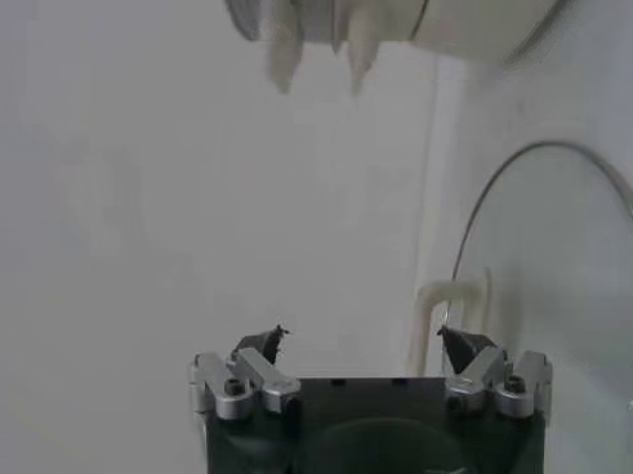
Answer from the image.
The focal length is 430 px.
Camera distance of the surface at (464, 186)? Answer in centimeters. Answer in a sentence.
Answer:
In camera coordinates, the surface at (464, 186) has a depth of 43.1 cm.
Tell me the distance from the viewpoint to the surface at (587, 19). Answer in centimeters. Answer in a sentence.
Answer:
From the viewpoint of this photo, the surface at (587, 19) is 23.1 cm away.
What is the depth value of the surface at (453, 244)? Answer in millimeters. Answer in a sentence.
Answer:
The surface at (453, 244) sits 451 mm from the camera.
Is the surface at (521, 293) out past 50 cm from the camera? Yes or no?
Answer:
No
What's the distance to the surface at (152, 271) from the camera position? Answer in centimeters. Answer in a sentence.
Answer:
Measured from the camera, the surface at (152, 271) is 58.4 cm away.
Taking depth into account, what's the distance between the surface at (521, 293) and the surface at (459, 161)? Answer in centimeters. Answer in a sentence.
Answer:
Between the surface at (521, 293) and the surface at (459, 161), the distance is 21.2 cm.
